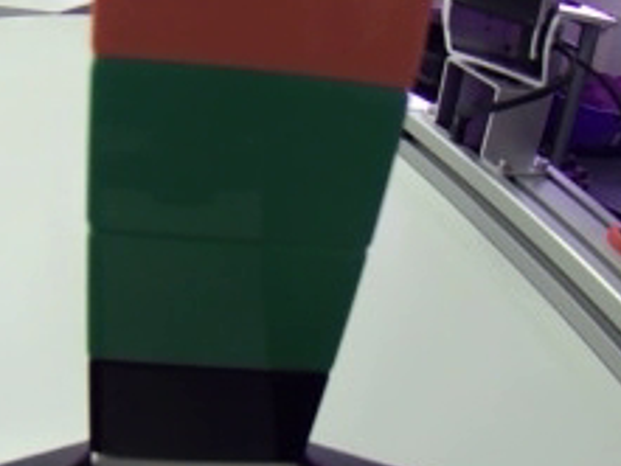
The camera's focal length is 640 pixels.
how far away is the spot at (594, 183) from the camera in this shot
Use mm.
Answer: As far as I can tell, the spot at (594, 183) is 2334 mm from the camera.
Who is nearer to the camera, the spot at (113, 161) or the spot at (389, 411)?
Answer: From the camera's viewpoint, the closer of the spot at (113, 161) and the spot at (389, 411) is the spot at (113, 161).
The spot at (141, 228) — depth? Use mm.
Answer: From the viewpoint of this photo, the spot at (141, 228) is 68 mm away.
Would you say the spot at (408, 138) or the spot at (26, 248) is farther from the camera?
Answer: Comparing the spot at (26, 248) and the spot at (408, 138), the more distant object is the spot at (408, 138).
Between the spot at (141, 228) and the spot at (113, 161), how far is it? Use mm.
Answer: The Euclidean distance from the spot at (113, 161) to the spot at (141, 228) measures 8 mm.
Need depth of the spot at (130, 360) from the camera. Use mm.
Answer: The depth of the spot at (130, 360) is 76 mm.
